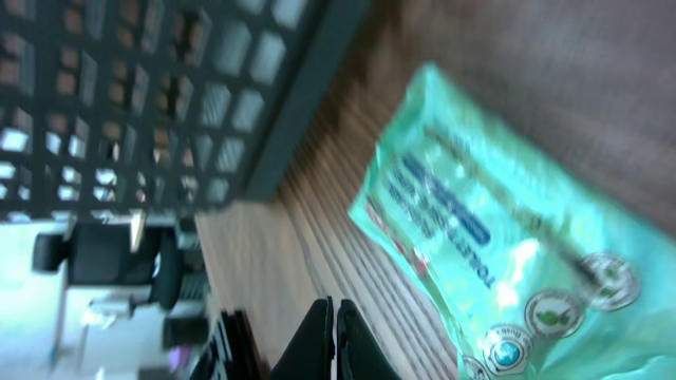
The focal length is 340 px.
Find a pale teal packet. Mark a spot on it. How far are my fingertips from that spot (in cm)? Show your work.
Where the fingertips would meet: pixel (334, 314), depth ≈ 9.5 cm
Pale teal packet: pixel (543, 269), depth ≈ 9.3 cm
Forward = object depth − fingertip depth = 9.3 − 9.5 = -0.2 cm
Right of the fingertips ≈ 5.7 cm
Down from the fingertips ≈ -1.3 cm
Straight-line distance = √(forward² + right² + down²) = √((-0.2)² + 5.7² + (-1.3)²) = 5.8 cm
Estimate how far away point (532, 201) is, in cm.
10.0
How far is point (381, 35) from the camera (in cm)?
20.2
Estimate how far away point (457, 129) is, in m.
0.124
